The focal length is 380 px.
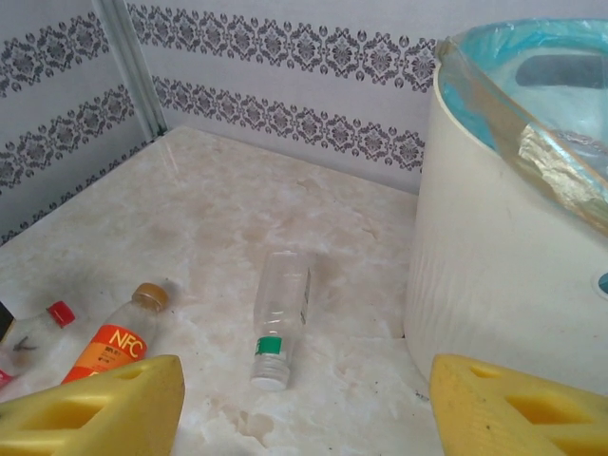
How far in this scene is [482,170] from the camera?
0.654 feet

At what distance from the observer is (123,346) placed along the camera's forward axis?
1.310 feet

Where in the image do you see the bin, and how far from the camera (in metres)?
(475, 247), 0.235 metres

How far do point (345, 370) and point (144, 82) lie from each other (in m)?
0.700

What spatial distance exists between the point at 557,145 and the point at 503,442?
13.9 centimetres

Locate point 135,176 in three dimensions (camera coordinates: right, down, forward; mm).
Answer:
(-319, -106, 703)

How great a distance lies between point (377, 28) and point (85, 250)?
0.536 m

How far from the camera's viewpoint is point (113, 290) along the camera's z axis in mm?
517

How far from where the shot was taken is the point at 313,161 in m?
0.705

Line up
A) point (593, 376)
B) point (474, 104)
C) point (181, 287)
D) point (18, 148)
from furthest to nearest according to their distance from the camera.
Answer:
point (18, 148)
point (181, 287)
point (593, 376)
point (474, 104)

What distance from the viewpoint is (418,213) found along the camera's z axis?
0.325 meters

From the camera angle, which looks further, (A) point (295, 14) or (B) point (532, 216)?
(A) point (295, 14)

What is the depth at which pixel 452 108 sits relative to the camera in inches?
8.74

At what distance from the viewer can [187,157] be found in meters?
0.737

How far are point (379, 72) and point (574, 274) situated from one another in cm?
42.7

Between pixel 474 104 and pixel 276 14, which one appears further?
pixel 276 14

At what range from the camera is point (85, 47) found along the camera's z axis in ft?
2.205

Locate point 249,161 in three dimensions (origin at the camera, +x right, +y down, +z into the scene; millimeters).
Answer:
(-104, -133, 712)
